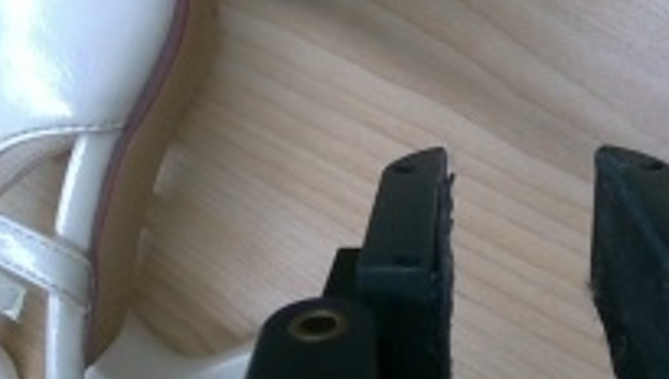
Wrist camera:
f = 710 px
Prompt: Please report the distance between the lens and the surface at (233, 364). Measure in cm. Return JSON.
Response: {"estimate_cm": 19.2}

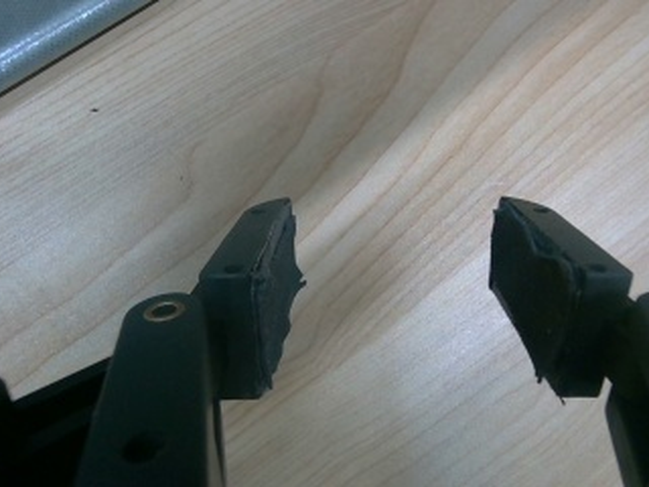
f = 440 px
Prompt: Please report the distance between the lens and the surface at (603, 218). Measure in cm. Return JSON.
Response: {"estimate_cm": 14.8}

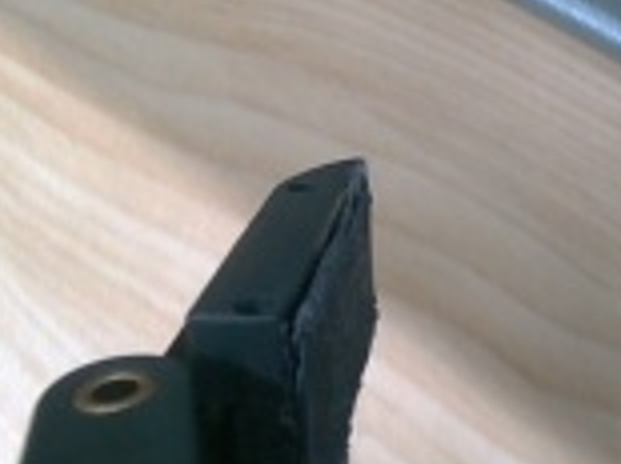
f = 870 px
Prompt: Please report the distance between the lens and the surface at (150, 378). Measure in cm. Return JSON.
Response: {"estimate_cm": 7.3}

